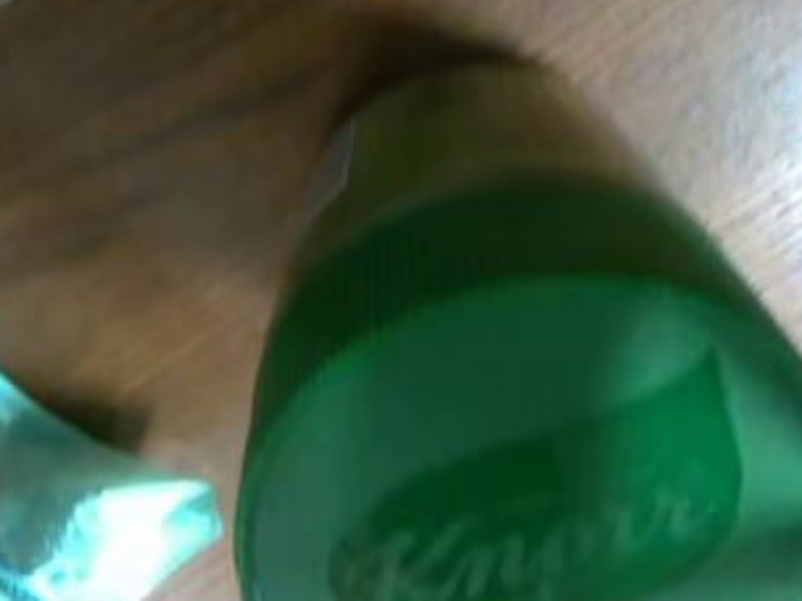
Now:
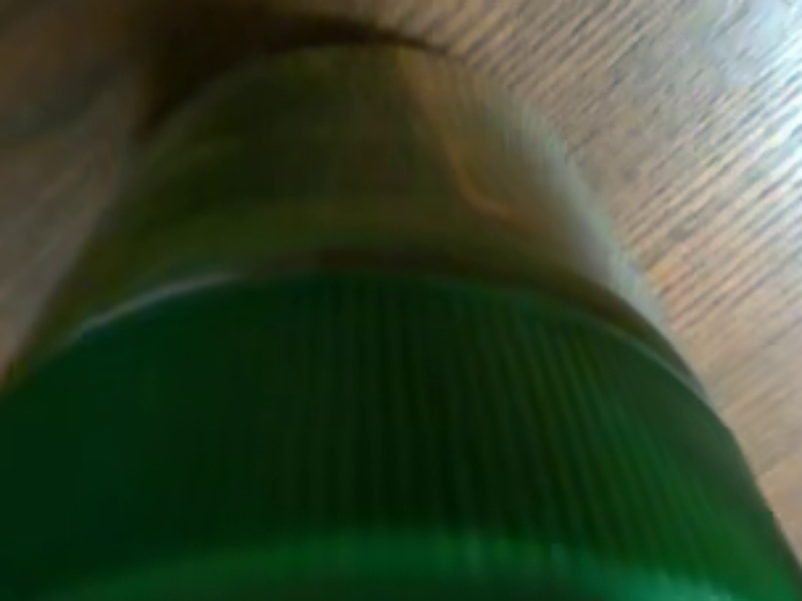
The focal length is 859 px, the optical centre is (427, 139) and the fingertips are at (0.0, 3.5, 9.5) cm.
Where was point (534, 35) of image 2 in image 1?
[630, 74]
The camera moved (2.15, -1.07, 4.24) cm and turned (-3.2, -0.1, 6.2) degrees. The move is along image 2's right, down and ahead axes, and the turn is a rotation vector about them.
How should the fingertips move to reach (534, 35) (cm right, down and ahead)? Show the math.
Match in image 1: (630, 74)
Lens distortion: small
With the camera's turn undone = (630, 74) rotated by (3.2, 0.1, -6.2) degrees = (622, 4)
Shift in x = 622 - 534 = 88 px
Pixels from centre = 622 - 427 = 195 px
Depth = (focal length * move right - pixels from centre * move ahead) / shift = (859 * 2.15 - 195 * 4.24) / 88 = (1846.85 - 826.8) / 88 = 1020.05 / 88 = 11.6 cm
Right of the camera = (x - centre x) * depth / focal length = (534 - 427) * 11.6 / 859 = 1.4 cm
Down from the camera = (y - centre y) * depth / focal length = (35 - 139) * 11.6 / 859 = -1.4 cm
Offset = (right, down, depth) - fingertips = (1.4, -1.4, 11.6) - (0.0, 3.5, 9.5) = (1.4, -4.9, 2.1) cm
If I closed now, would that point be between the fingertips? no
